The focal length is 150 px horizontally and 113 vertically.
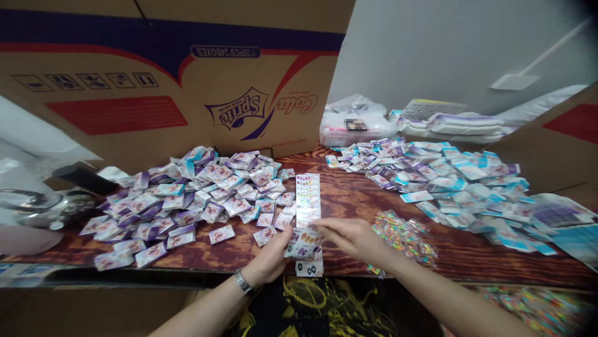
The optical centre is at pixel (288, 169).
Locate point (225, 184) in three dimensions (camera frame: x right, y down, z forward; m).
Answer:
(-0.171, 0.054, 0.396)

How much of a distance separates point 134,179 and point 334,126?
2.459ft

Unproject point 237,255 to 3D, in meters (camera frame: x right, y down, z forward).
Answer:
(-0.128, 0.288, 0.367)

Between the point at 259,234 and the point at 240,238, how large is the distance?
0.07 meters

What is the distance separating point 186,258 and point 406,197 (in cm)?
71.5

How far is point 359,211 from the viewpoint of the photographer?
0.48m

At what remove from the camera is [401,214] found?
0.47 m

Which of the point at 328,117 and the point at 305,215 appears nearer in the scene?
the point at 305,215

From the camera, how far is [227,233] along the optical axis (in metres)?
0.40

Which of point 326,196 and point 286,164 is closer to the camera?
point 326,196

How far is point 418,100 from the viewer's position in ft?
2.00

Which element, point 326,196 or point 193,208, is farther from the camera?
point 326,196

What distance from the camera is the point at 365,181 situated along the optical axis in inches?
22.94

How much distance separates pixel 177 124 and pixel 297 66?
36.7 centimetres

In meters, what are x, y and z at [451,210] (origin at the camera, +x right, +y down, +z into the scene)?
(0.524, 0.176, 0.469)

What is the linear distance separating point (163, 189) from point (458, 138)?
110.0 cm

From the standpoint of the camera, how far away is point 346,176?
0.60 m

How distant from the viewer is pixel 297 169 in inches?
24.56

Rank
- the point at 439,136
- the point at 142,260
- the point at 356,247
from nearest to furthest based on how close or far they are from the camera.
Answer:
the point at 356,247 → the point at 142,260 → the point at 439,136

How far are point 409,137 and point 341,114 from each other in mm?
335

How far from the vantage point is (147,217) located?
37.4cm

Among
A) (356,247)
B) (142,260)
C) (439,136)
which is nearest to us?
(356,247)

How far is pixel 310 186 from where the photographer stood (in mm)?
517
